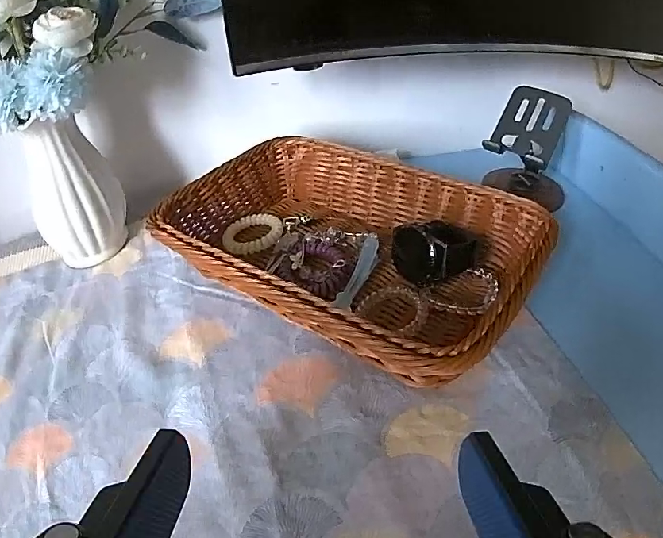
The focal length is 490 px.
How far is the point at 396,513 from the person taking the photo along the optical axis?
0.789ft

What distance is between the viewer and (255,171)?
0.457 metres

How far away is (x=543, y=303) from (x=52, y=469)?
0.387m

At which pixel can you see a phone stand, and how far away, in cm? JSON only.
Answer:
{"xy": [529, 133], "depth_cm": 45.0}

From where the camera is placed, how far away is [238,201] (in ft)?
1.462

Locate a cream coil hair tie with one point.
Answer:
(252,234)

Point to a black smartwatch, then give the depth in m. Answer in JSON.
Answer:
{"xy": [429, 250], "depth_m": 0.333}

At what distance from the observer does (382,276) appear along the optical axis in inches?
14.45

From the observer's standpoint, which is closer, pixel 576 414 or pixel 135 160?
pixel 576 414

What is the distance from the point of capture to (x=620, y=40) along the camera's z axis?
1.386 ft

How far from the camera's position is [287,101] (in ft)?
1.662

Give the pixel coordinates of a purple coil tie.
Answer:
[322,260]

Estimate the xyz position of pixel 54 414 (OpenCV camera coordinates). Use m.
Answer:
(-0.206, 0.104, 0.309)

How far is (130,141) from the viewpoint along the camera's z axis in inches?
19.15

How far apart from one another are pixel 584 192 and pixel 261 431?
0.434 m

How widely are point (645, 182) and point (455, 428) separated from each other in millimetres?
322

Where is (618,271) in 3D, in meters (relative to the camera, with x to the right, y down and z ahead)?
(0.261, -0.002, 0.389)

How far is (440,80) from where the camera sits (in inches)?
20.74

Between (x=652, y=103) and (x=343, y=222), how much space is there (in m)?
0.543

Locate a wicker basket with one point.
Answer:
(513,252)

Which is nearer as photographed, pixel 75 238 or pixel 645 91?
pixel 75 238

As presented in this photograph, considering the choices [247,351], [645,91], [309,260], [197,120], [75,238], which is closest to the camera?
[247,351]
